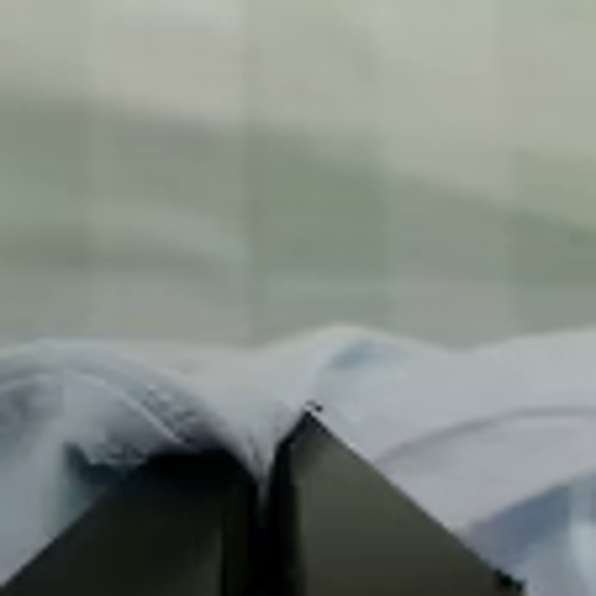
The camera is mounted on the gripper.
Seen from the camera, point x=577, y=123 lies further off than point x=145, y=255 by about 7 centimetres.
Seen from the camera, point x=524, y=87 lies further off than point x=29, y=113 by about 7 centimetres.
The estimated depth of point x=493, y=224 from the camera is 33 centimetres.
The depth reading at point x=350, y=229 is 31 centimetres.
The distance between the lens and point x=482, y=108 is 33 centimetres.
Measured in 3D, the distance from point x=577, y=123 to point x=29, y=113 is 15 centimetres.
